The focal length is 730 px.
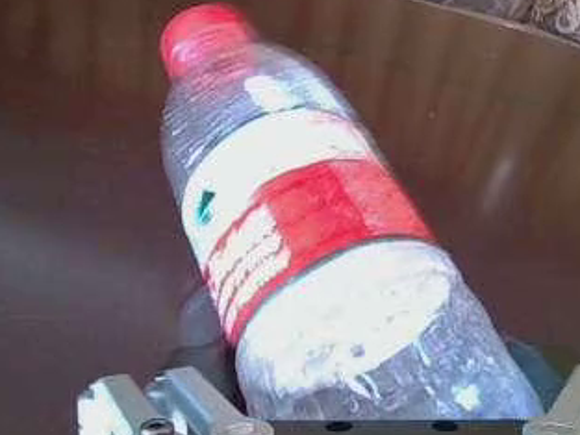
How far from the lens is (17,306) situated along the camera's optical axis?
231 millimetres

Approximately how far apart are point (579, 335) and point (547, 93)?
153 mm

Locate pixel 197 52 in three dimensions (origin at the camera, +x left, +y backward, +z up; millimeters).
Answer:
(31, -248, 56)

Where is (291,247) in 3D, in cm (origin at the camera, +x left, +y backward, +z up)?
(-0.1, -18.1, -0.7)

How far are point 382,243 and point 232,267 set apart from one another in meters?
0.04

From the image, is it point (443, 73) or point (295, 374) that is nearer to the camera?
point (295, 374)

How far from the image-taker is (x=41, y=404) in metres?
0.21

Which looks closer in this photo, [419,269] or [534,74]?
[419,269]

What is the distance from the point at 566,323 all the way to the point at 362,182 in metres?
0.10

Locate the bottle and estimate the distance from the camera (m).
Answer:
[310,243], 0.179 m

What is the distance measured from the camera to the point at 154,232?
25.9 centimetres

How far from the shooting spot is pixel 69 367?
0.22 meters

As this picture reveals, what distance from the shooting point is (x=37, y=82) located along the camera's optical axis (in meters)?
0.31

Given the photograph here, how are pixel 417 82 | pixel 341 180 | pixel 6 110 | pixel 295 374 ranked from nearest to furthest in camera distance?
pixel 295 374 < pixel 341 180 < pixel 6 110 < pixel 417 82

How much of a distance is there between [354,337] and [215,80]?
0.11 meters

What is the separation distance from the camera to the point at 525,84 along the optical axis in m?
0.35

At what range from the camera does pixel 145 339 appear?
0.23 m

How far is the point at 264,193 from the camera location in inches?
7.74
